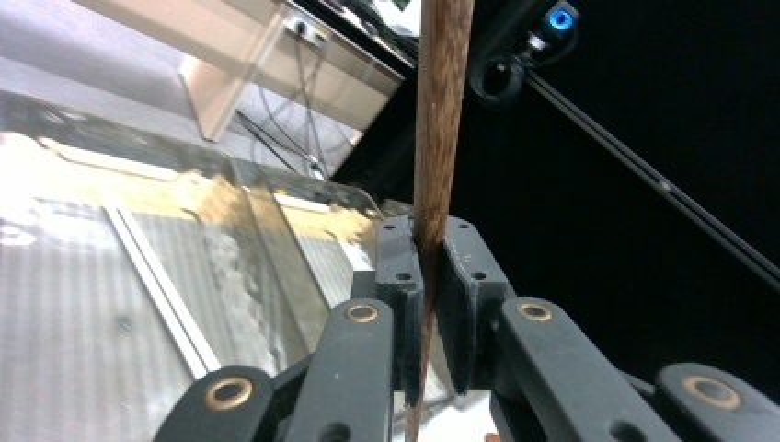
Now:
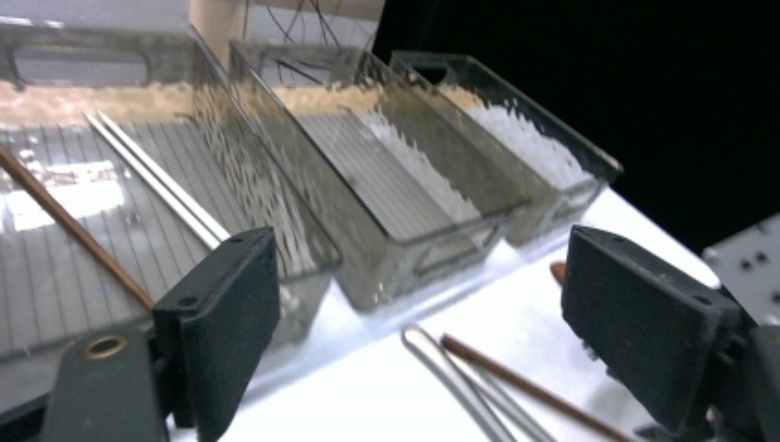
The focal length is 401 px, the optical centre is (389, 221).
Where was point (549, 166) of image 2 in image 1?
hidden
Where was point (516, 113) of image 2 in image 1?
hidden
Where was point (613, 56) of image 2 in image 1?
[549, 228]
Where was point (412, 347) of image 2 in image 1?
out of view
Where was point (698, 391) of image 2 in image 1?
on the gripper
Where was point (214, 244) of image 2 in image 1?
[198, 366]
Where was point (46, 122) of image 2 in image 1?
[61, 194]
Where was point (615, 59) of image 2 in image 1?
[550, 231]
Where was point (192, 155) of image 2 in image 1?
[191, 259]
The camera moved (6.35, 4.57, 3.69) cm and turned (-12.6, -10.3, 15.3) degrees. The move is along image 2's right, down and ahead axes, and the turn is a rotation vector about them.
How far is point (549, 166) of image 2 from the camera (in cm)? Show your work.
In image 1: hidden, so can't triangulate
Depth ≈ 50.6 cm
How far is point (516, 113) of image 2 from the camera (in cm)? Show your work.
In image 1: hidden, so can't triangulate
Depth ≈ 52.8 cm
